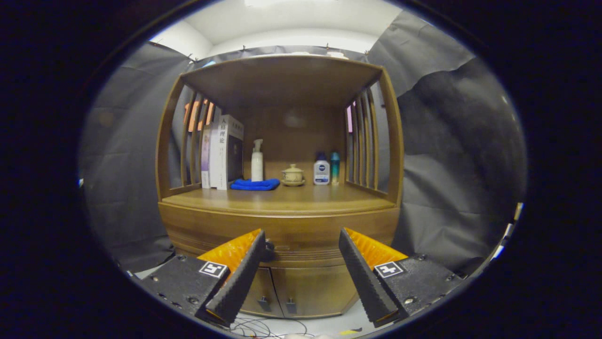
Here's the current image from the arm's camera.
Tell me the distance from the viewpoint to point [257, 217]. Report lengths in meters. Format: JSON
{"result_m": 0.244}

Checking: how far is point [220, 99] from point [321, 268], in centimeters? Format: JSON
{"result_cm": 68.2}

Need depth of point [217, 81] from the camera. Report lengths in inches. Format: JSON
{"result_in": 12.3}

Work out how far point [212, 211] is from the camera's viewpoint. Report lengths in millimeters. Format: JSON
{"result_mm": 242}

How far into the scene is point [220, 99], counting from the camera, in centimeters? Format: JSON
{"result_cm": 44.1}

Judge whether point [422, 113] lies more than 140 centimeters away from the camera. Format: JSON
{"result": false}

